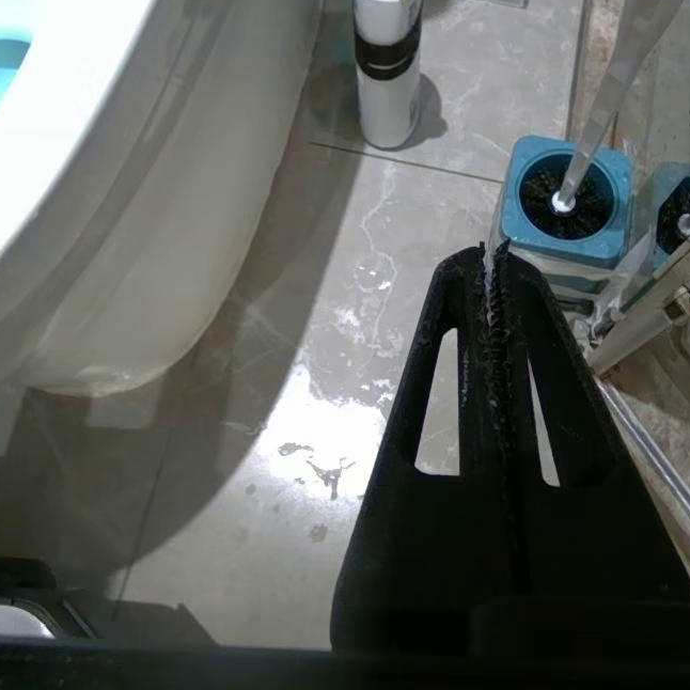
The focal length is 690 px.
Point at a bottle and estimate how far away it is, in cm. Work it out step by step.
Pixel: (388, 40)
Opposite edges: (354, 35), (421, 35)
Size in pixels = 421 - 354 = 67 px
Actual size ≈ 5.9 cm
Depth = focal length · actual size / size in pixels = 690 · 5.9 / 67 = 60.8 cm
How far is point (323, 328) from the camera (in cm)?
70.0
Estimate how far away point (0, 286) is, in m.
0.303
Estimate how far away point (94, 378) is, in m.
0.613
